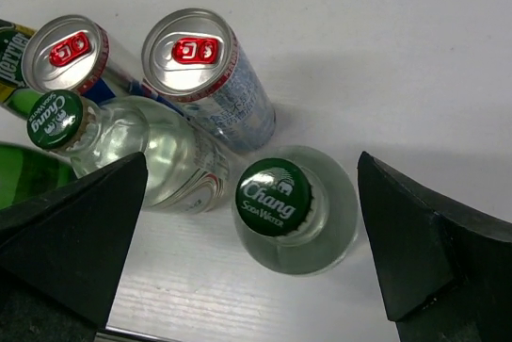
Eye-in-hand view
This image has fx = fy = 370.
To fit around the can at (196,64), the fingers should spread 0.05 meters.
